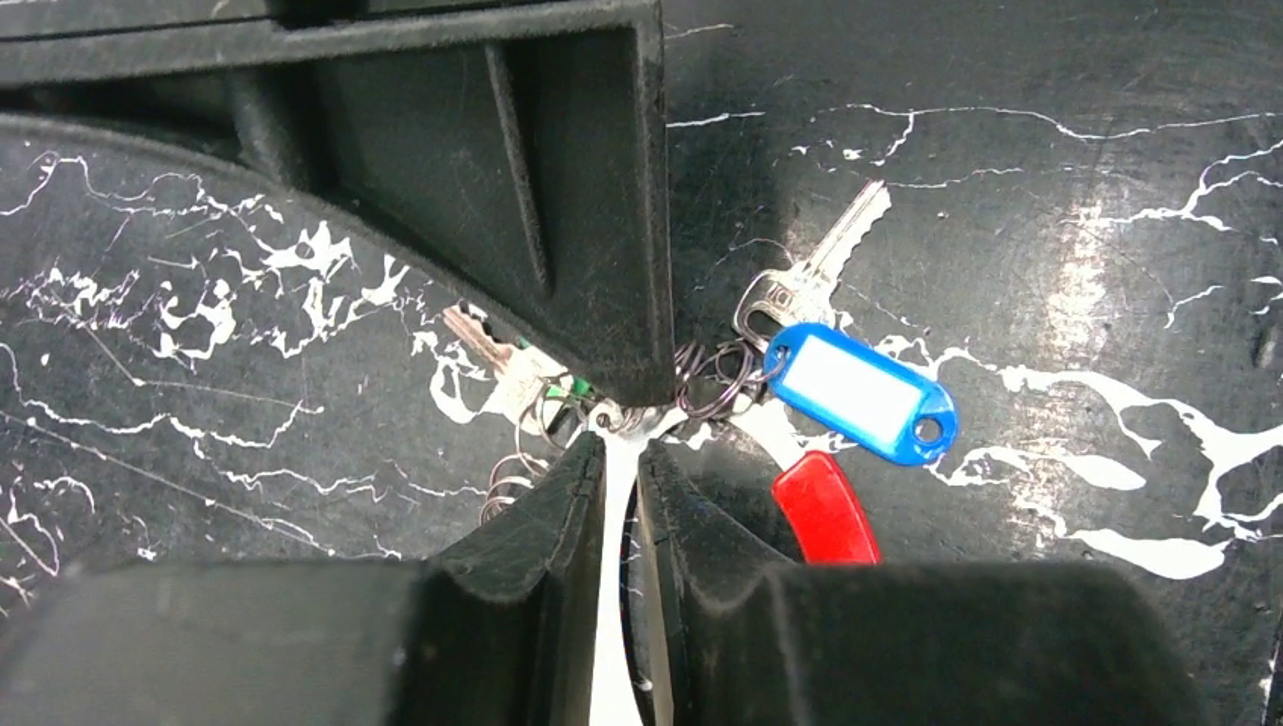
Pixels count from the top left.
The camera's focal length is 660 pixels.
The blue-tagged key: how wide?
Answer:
0.022 metres
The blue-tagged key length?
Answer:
0.049 metres
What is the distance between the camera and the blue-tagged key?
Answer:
0.162 metres
